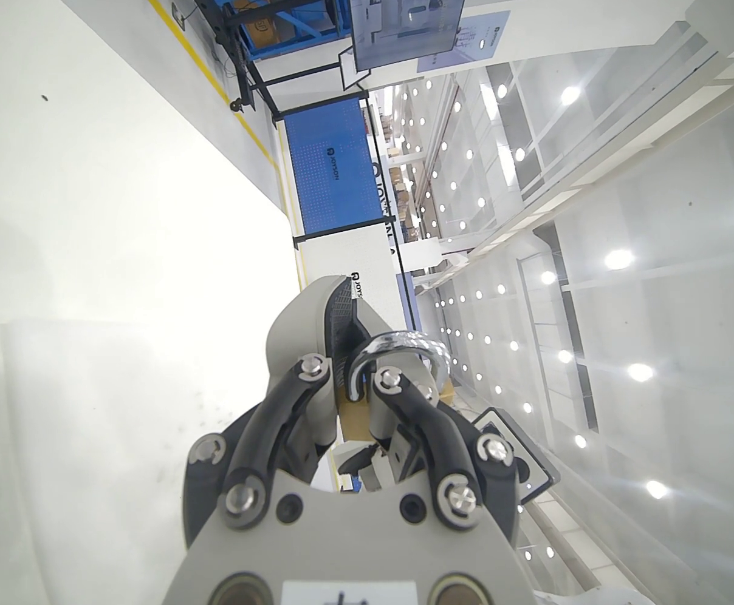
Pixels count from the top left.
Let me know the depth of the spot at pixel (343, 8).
2.1 m
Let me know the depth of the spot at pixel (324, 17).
2.2 m
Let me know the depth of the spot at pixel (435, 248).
5.6 m
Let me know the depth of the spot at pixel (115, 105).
0.2 m
